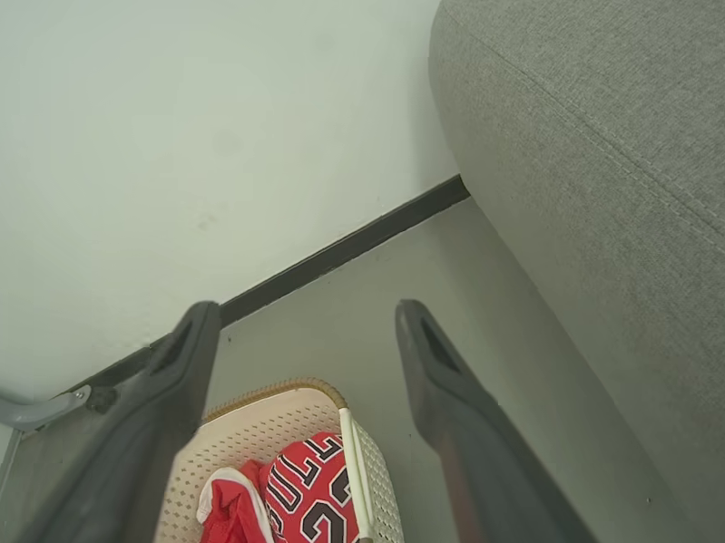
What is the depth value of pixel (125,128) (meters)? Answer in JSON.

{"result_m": 0.535}

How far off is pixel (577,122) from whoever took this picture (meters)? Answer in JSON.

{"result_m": 0.258}

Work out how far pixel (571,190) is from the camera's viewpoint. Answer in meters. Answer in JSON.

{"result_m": 0.265}

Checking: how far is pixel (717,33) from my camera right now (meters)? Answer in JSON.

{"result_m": 0.215}

